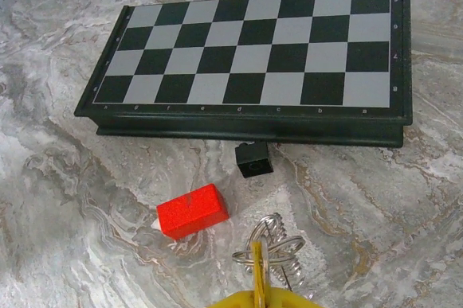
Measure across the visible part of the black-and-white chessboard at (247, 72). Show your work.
Real size ≈ 35.2 cm
Opposite edges: (94, 72), (410, 72)
Size in pixels = 410 − 94 = 316 px
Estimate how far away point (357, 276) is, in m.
0.264
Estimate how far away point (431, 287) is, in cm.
24.9
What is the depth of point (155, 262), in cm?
30.6
